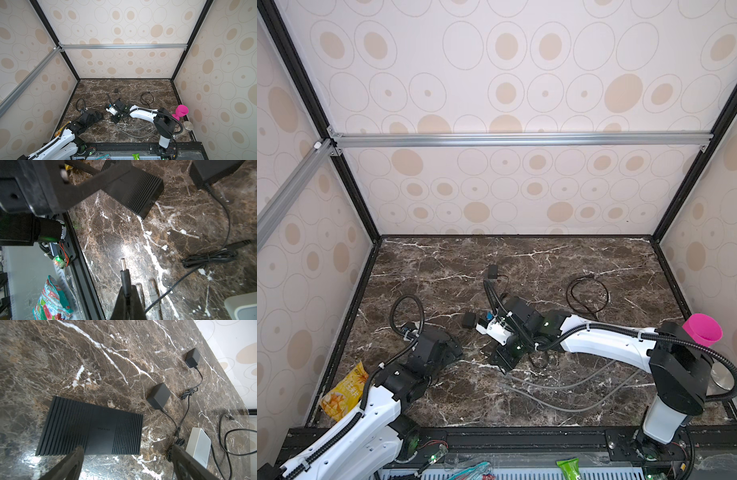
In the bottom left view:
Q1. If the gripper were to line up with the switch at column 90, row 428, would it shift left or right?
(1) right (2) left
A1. 2

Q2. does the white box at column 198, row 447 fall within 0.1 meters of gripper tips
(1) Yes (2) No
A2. 2

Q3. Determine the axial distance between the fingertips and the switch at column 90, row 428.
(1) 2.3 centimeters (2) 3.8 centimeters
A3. 2

